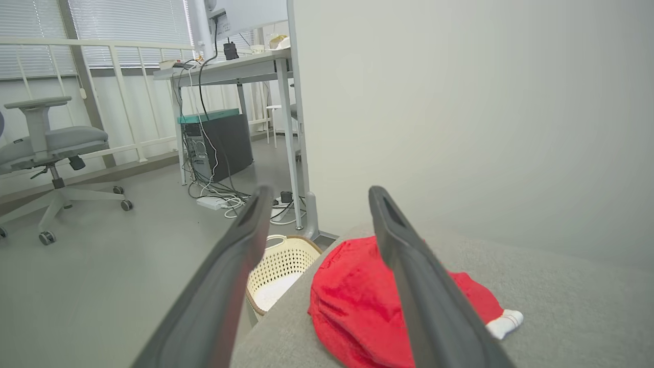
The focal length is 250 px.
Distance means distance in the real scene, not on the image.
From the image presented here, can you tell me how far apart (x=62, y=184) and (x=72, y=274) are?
33.55 inches

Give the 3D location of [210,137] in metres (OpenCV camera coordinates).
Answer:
(-0.841, -0.281, 1.765)

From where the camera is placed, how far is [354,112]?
786mm

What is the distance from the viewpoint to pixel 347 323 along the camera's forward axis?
24.2 cm

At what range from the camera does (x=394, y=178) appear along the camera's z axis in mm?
786

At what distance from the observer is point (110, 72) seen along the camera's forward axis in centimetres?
206.7

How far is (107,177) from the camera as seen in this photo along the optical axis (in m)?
2.16

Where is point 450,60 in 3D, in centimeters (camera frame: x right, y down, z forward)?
(29.7, -28.7, 60.4)

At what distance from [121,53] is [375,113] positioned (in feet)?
8.29

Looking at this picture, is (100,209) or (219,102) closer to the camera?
(100,209)

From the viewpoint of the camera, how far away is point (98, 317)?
83.2cm

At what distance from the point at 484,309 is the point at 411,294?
271 millimetres

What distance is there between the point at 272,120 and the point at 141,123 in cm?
140.2

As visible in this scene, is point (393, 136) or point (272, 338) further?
point (393, 136)

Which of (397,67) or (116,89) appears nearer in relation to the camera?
(397,67)

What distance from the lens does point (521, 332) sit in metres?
0.25

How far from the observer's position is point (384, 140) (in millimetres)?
762
